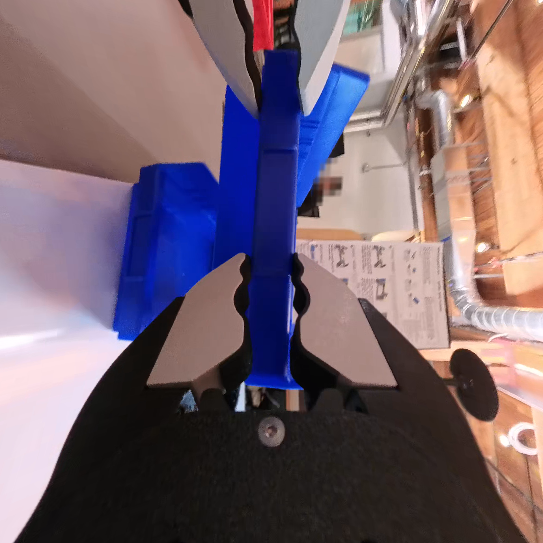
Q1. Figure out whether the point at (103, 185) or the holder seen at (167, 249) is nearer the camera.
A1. The point at (103, 185).

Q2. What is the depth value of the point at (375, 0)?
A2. 434.1 cm.

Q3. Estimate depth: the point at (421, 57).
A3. 335.6 cm.

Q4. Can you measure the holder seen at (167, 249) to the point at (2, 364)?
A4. 22.5 cm.

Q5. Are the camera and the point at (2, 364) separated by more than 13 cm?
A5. Yes.

